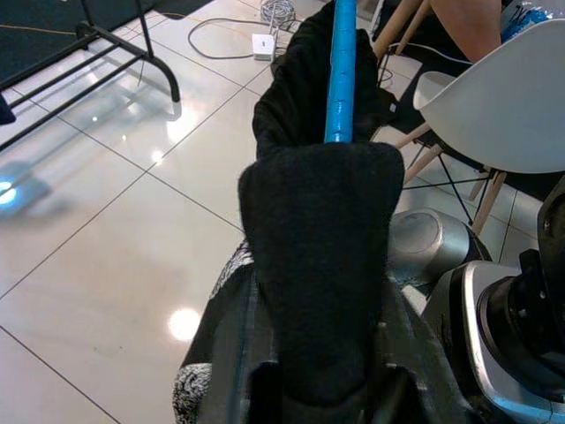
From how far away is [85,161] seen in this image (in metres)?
1.088

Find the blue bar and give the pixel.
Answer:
(341,71)

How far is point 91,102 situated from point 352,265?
1.408 meters

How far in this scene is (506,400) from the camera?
0.243m

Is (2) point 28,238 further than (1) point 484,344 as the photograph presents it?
Yes

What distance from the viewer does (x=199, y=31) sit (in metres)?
1.590

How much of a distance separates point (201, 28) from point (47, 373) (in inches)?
55.95

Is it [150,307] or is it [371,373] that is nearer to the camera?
[371,373]

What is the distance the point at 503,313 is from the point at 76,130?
1.267 metres

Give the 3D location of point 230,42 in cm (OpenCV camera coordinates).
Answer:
(-25.1, -70.9, 155.9)

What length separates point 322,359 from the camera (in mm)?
65

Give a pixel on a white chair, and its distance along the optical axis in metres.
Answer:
(502, 114), 0.673 metres

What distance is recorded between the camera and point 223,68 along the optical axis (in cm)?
142.4

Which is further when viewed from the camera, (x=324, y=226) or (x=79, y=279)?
(x=79, y=279)

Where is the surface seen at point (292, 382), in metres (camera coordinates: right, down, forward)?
(0.001, 0.033, 0.068)

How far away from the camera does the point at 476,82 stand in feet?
2.159

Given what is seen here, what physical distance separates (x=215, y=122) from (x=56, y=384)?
2.852 ft

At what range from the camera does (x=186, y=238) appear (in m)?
0.984

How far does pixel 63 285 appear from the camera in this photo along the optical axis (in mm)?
874
